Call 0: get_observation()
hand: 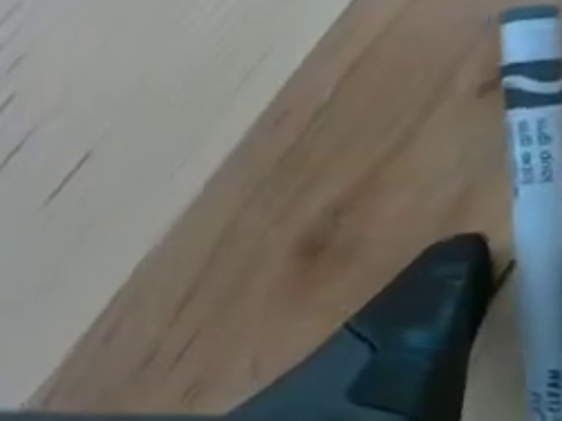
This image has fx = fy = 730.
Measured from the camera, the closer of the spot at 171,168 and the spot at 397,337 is the spot at 397,337.
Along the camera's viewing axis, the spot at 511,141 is 9 centimeters out.
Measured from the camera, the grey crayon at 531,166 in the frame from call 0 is 9 centimeters away.
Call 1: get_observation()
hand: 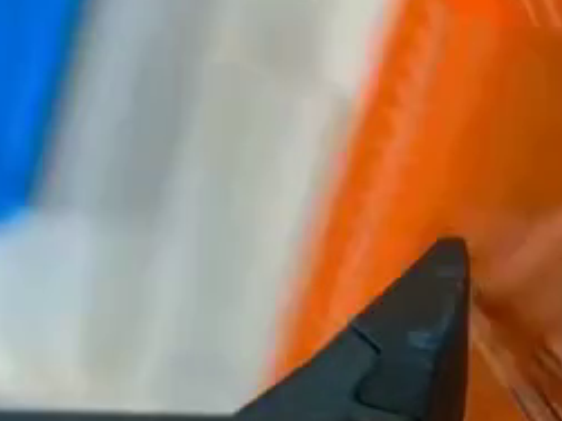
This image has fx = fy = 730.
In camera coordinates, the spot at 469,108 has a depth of 21 centimeters.
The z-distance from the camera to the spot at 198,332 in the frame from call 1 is 27 centimeters.
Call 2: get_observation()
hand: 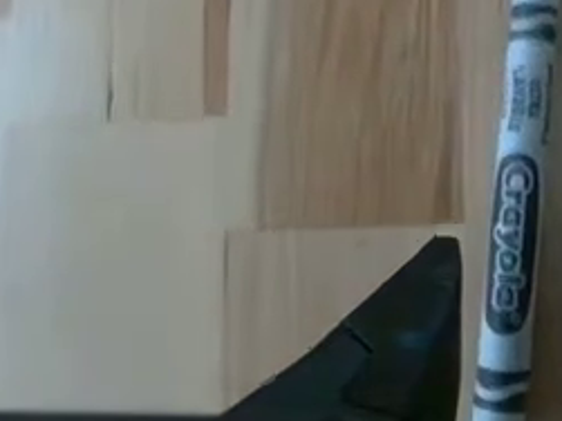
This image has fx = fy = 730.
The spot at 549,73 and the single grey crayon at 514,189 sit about 2 centimeters from each other.
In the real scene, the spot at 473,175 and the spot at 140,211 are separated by 6 centimeters, point to point.
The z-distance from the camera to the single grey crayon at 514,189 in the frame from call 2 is 11 centimeters.
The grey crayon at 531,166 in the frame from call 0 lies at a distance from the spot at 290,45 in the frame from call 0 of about 3 centimeters.
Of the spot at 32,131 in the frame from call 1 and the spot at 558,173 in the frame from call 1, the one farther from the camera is the spot at 32,131 in the frame from call 1.
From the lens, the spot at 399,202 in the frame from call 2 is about 13 centimeters away.
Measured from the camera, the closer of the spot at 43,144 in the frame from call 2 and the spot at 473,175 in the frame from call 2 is the spot at 473,175 in the frame from call 2.
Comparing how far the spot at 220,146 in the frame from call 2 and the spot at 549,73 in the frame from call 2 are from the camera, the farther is the spot at 220,146 in the frame from call 2.
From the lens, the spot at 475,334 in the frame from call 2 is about 12 centimeters away.
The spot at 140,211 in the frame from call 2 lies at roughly 15 centimeters from the camera.
